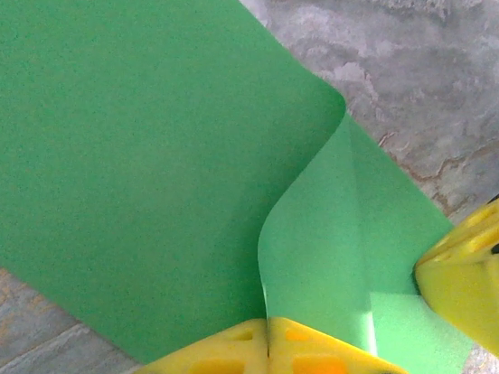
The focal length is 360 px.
From this vantage point, how far off is the sheet located at (x=131, y=169)? In centimeters, please. Answer in JSON.
Answer:
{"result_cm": 9.4}
Is the sheet located at (x=131, y=169) higher or lower than the gripper's aim point in the wrist camera, and by what distance? In centimeters, please. Answer in JSON. Positive means up.
Answer:
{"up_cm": 4.0}
Gripper needs to go left or right to reach the sheet located at (x=131, y=169)? Answer in JSON.
Answer:
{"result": "left"}
